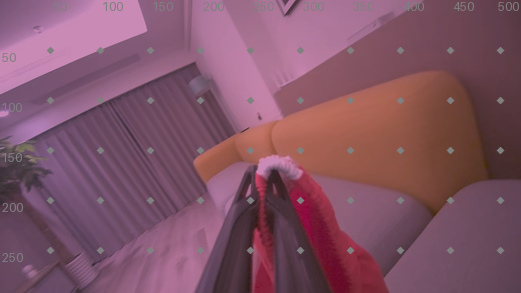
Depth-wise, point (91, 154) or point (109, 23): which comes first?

Point (109, 23).

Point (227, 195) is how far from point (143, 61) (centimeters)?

About 280 cm.

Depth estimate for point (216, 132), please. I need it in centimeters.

About 362 cm.

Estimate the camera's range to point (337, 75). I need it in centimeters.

About 111 cm.

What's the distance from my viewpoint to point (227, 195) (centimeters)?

About 164 cm.

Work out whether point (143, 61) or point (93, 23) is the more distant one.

Point (143, 61).

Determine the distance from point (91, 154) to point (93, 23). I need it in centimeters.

About 194 cm.

